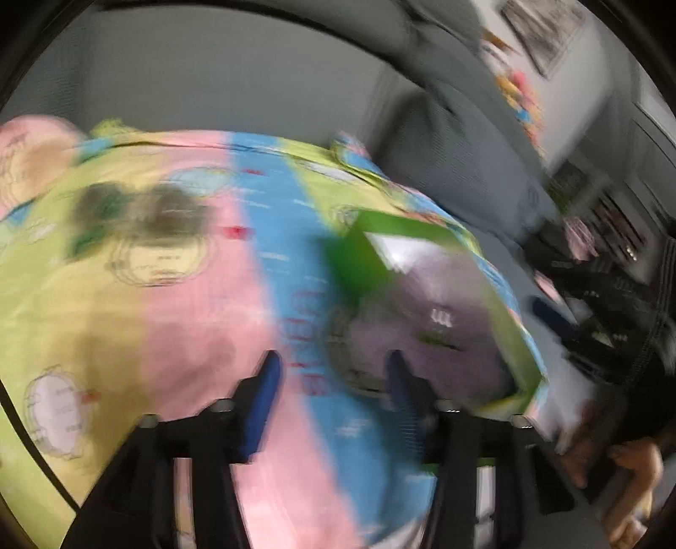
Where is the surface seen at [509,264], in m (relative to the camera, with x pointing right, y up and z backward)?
(0.606, 0.082, -0.760)

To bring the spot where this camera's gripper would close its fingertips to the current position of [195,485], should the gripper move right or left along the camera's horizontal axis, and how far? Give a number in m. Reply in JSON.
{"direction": "left", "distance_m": 0.033}

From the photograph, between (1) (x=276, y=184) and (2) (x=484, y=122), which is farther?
(2) (x=484, y=122)

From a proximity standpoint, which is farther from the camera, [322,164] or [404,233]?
[322,164]

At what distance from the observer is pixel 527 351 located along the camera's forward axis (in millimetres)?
276

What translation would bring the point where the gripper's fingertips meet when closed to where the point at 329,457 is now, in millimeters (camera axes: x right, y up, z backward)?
(-4, -95, -40)

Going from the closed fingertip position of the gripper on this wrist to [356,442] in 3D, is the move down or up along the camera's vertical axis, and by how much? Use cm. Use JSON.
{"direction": "down", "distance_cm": 9.1}

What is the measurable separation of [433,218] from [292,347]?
45.8cm

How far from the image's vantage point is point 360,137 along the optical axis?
23.93 inches

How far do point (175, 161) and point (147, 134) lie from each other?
121 mm

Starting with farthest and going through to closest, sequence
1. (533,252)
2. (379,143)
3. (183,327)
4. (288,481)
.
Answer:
(533,252)
(379,143)
(183,327)
(288,481)

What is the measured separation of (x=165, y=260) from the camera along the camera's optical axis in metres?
0.220

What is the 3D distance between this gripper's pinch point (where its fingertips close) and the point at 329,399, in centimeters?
9.3

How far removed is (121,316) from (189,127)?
1.493 ft

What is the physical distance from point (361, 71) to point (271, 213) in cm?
48.3

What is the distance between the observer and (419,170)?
1.876 feet

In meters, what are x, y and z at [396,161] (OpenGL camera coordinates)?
(0.153, 0.320, -0.590)

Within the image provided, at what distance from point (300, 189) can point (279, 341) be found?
275 mm

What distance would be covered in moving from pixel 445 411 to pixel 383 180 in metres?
0.534

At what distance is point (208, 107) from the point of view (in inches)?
15.64

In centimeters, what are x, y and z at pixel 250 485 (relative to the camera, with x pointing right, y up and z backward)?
(-5.8, -13.5, -13.4)

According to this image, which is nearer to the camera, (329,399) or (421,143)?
(329,399)

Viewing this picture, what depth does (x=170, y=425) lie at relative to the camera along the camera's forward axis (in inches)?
2.57

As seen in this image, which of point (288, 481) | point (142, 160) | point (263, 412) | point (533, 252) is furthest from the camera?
point (533, 252)

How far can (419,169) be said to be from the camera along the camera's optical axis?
0.571 m

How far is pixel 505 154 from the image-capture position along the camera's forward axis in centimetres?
63.5

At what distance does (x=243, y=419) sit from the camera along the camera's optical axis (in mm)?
71
